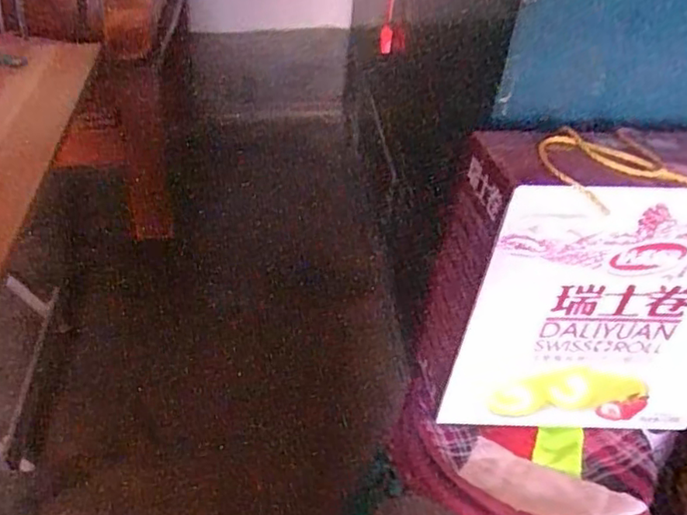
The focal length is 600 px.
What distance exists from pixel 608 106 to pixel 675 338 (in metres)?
0.247

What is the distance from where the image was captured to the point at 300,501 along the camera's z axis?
37.78 inches

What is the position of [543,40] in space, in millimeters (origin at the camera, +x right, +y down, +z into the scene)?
(180, -206, 642)

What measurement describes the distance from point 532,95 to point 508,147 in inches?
4.25

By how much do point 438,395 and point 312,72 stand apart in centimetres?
108.0

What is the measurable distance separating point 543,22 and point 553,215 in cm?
19.4

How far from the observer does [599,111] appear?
71.2 cm

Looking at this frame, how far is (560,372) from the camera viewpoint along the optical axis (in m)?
0.694

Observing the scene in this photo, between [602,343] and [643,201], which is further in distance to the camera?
[602,343]

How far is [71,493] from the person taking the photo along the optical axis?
899mm

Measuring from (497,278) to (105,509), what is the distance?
72.1 cm

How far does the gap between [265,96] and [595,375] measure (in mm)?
1129

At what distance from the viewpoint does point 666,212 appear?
58.5 cm

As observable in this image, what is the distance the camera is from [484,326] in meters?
0.652

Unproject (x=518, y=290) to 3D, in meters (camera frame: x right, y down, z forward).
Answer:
(0.159, 0.033, 0.627)

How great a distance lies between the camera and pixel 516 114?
69.4 centimetres

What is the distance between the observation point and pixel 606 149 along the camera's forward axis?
0.610 metres

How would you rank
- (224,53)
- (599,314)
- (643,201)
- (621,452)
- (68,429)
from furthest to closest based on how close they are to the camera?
(224,53)
(68,429)
(621,452)
(599,314)
(643,201)

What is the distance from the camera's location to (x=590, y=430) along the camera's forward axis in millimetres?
749

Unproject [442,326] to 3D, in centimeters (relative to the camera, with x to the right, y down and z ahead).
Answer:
(10.0, 7.7, 69.0)

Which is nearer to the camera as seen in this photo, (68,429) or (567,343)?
(567,343)

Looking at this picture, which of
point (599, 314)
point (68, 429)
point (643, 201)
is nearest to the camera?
point (643, 201)

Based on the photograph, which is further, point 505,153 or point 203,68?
point 203,68
